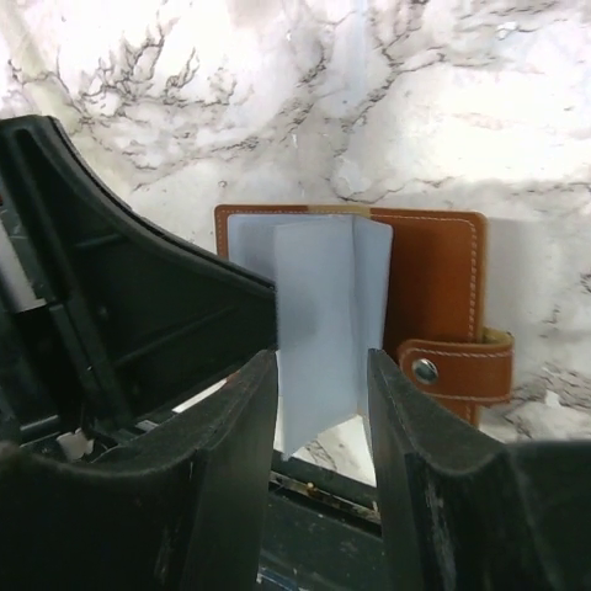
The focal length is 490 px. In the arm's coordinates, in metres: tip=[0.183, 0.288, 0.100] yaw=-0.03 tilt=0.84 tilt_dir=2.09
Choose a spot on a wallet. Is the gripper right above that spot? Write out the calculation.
Wallet: pixel (437, 337)
Spot straight below the gripper: (380, 331)
Offset right in the image ≈ 0.021 m
Offset up in the image ≈ -0.001 m
Image right, in the arm's axes = (cos(yaw), sin(yaw)) = (cos(-0.03), sin(-0.03)) = (1.000, -0.030)
Image up, in the arm's axes = (-sin(yaw), cos(yaw)) = (0.030, 1.000)
Move = offset right · image right + offset up · image up = 0.021 · (1.000, -0.030) + (-0.001) · (0.030, 1.000) = (0.021, -0.002) m
Goal = tip + move = (0.183, 0.288) + (0.021, -0.002) = (0.204, 0.286) m
Distance to move = √(0.021² + (-0.002)²) = 0.021 m
Lined up (within 0.02 m)? 0.021 ≥ 0.02, so no
